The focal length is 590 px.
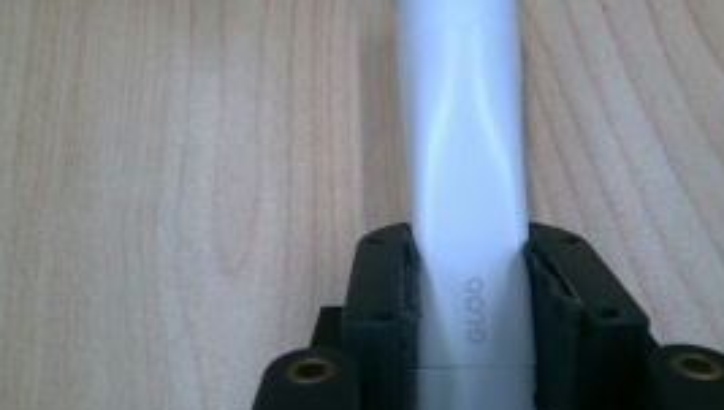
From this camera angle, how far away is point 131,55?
134 mm

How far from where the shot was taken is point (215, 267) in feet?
0.382

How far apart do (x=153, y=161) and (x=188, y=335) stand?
1.45 inches

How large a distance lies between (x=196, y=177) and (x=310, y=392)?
0.233 feet

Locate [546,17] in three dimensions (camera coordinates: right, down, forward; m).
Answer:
(0.043, -0.043, 0.134)

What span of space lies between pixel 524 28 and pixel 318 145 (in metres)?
0.054

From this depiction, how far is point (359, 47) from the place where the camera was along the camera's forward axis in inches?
5.24

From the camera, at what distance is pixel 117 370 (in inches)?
4.34

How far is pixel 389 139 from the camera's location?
0.408 feet

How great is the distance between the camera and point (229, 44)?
0.441ft

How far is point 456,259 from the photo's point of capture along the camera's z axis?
84 mm

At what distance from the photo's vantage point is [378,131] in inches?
4.93

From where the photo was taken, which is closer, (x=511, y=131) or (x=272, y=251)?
(x=511, y=131)

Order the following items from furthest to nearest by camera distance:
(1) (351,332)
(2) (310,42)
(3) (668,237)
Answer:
(2) (310,42)
(3) (668,237)
(1) (351,332)

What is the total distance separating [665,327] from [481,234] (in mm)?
51

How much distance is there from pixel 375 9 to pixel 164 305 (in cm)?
7.8

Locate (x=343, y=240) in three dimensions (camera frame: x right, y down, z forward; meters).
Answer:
(-0.003, 0.007, 0.117)

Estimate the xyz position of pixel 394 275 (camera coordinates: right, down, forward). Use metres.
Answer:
(0.004, 0.009, 0.077)

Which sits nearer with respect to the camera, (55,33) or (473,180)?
(473,180)

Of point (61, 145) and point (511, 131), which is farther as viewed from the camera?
point (61, 145)

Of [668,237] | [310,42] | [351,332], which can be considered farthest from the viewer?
[310,42]

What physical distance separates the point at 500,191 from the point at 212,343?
6.1 centimetres

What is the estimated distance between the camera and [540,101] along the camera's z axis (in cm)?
12.6
